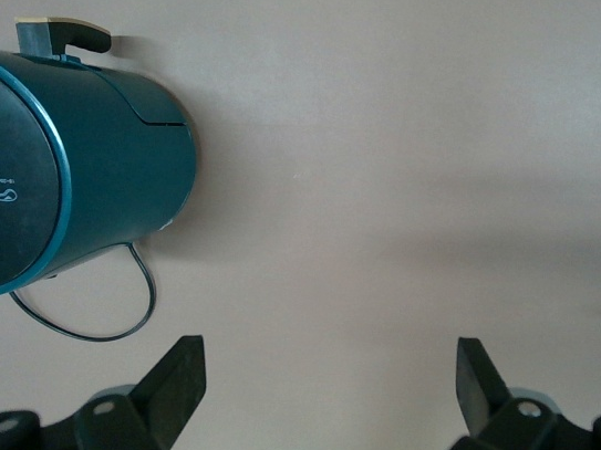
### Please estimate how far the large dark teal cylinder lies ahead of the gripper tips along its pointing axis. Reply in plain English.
23.2cm or so.

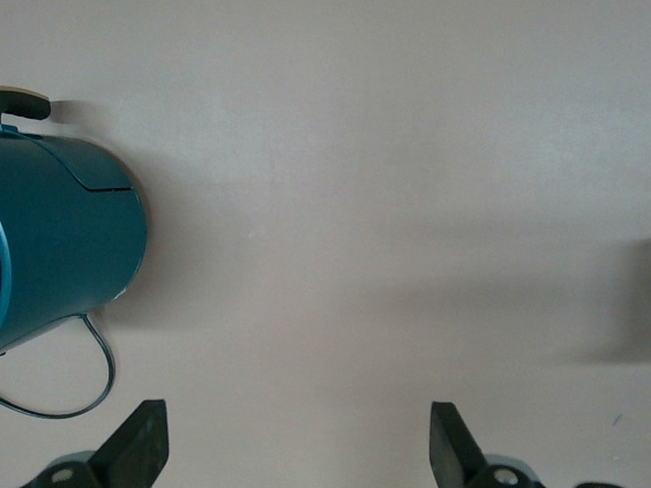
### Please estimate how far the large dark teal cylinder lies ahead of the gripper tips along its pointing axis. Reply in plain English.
24.9cm or so.

